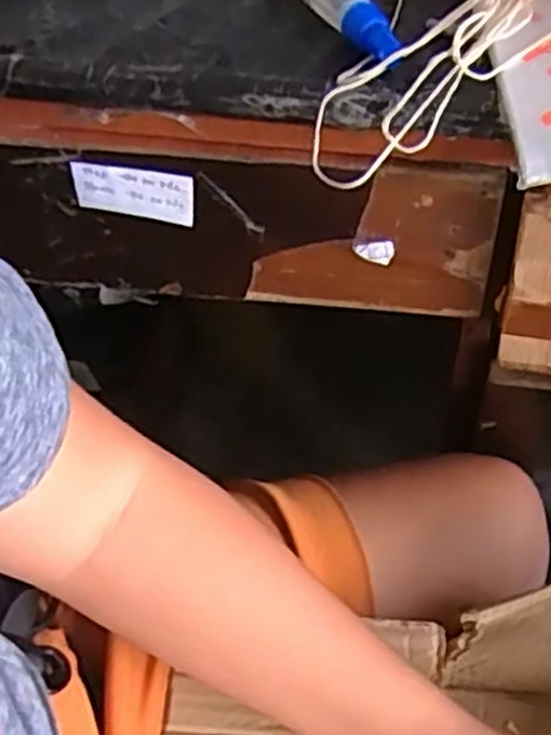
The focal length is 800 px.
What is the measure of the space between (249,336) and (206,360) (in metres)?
0.071

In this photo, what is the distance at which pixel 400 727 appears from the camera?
385 millimetres

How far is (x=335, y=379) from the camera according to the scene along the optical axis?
1.155 m

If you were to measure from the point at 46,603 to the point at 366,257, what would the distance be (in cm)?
26.3

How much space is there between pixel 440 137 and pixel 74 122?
0.204 m

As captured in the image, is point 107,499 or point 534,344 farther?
point 534,344

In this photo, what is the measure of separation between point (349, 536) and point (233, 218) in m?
0.210

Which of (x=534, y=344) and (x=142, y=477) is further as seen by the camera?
(x=534, y=344)

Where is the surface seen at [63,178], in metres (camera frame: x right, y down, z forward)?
(-0.121, -0.112, 0.480)

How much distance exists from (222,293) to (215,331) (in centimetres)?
70.2

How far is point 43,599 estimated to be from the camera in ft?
1.549

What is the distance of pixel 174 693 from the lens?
459 millimetres

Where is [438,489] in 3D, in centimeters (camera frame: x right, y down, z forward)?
(11.4, 8.2, 54.7)

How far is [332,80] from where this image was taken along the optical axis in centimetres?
41.2

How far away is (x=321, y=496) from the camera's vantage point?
53.6 cm

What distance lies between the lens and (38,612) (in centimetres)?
46.7

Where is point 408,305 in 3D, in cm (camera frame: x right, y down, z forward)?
(8.6, -4.0, 49.5)

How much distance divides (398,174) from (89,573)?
0.256 meters

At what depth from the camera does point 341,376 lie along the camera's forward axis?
1.152m

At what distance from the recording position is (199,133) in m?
0.444
